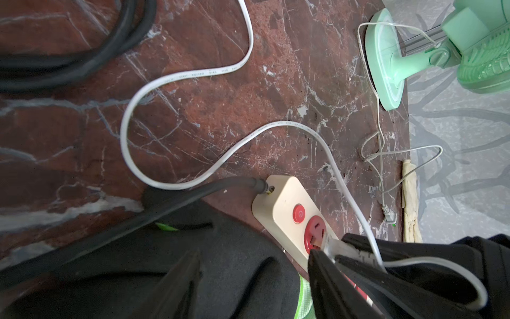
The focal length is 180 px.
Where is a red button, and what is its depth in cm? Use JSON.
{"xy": [298, 214], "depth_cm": 16.4}
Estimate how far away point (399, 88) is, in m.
0.445
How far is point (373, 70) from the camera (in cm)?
37.4
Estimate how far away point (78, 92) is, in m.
0.100
